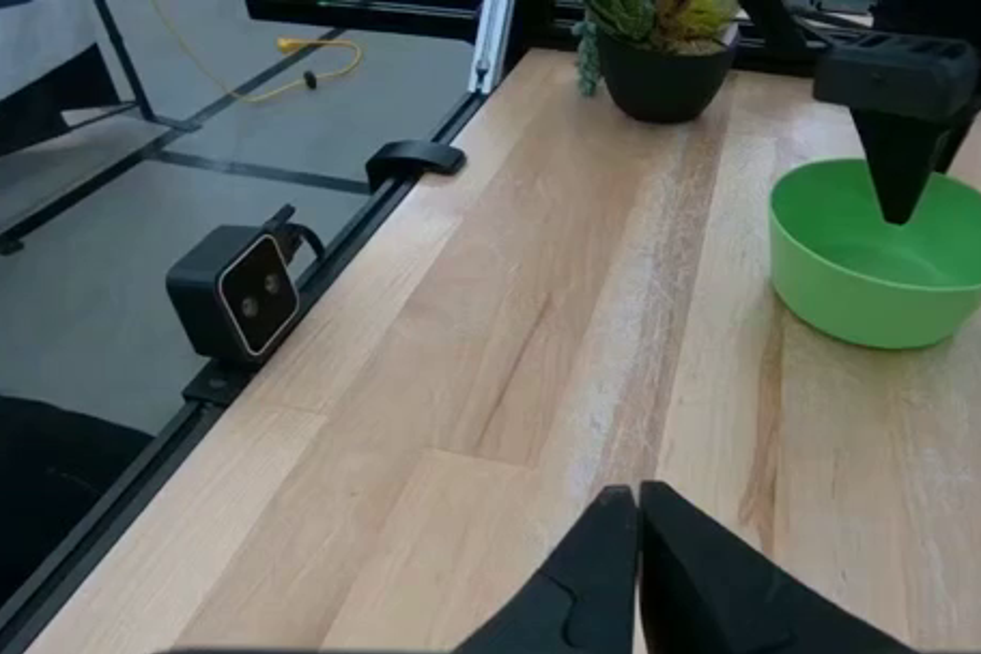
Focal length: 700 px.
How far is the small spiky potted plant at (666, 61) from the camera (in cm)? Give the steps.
True size ≈ 10.5 cm
Opposite edges: (579, 61), (730, 61)
Size in pixels = 730 - 579 = 151 px
Depth = focal length × true size / size in pixels = 700 × 10.5 / 151 = 48.7 cm
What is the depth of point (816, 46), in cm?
54.1
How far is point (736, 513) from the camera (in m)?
0.261
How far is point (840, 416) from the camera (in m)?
0.296
